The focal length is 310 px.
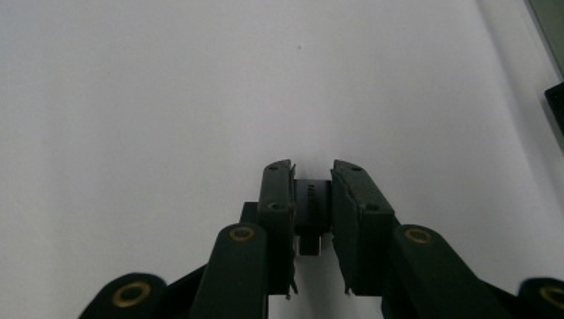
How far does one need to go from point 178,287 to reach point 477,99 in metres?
0.122

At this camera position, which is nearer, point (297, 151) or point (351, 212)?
point (351, 212)

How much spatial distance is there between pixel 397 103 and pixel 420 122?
0.011 meters

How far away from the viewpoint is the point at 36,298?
110 millimetres

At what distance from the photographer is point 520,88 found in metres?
0.119

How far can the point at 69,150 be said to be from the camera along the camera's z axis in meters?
0.122

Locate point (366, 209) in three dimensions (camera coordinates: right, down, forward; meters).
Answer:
(0.019, 0.011, 0.068)

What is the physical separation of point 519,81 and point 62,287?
189mm

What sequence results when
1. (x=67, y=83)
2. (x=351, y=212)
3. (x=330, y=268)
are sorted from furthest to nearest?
(x=67, y=83), (x=330, y=268), (x=351, y=212)

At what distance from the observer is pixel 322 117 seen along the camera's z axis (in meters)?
0.120

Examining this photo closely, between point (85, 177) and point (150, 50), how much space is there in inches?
2.31

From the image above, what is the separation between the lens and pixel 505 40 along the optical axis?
123 mm

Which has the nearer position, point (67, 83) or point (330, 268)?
point (330, 268)

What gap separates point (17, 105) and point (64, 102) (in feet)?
0.066

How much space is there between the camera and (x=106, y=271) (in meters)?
0.111

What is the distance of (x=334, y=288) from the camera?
0.106m

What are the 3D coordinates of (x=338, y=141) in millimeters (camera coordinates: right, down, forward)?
(22, -7, 117)

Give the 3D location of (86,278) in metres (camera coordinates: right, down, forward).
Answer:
(-0.071, 0.044, 0.111)

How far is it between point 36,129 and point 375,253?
0.138m

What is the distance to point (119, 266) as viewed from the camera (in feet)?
0.366

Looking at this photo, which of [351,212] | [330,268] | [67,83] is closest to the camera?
[351,212]

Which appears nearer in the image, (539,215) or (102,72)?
(539,215)

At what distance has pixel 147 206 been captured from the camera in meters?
0.116
